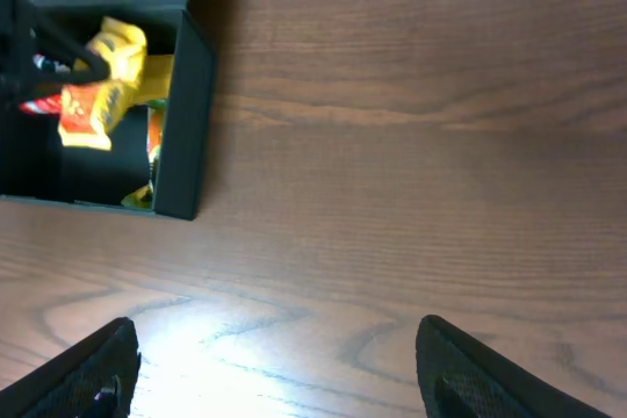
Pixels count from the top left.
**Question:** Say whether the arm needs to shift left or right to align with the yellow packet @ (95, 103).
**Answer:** Left, that's it.

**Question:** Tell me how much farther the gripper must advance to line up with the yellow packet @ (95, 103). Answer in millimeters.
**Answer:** 243 millimeters.

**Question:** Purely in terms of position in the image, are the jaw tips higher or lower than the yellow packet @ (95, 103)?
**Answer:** In the image, the jaw tips appear lower than the yellow packet @ (95, 103).

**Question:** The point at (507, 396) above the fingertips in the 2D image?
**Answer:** No.

